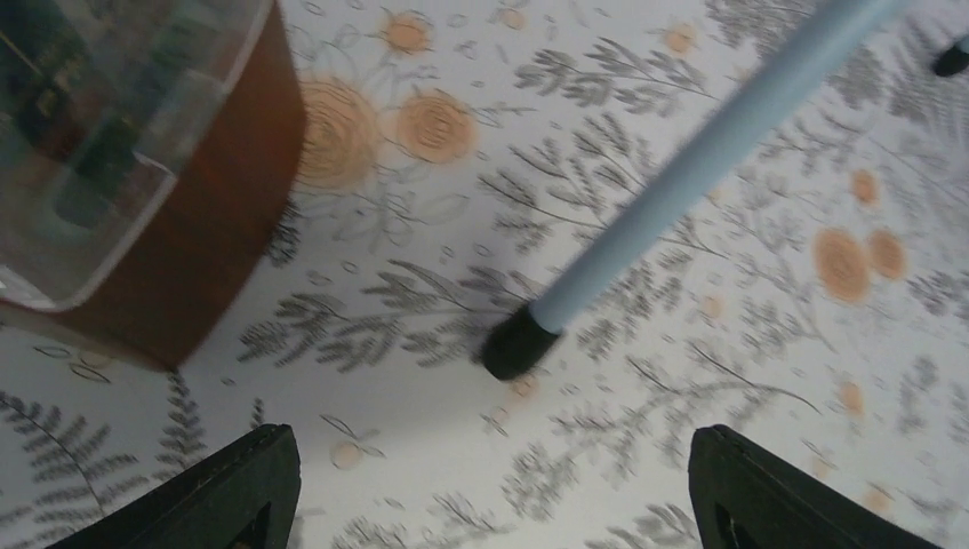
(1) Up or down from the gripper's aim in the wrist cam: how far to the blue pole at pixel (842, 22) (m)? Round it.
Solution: Up by 0.08 metres.
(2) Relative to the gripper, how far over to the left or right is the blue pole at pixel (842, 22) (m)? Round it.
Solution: Right by 0.07 metres.
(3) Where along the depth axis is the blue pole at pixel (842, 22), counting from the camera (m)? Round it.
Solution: Approx. 0.10 metres.
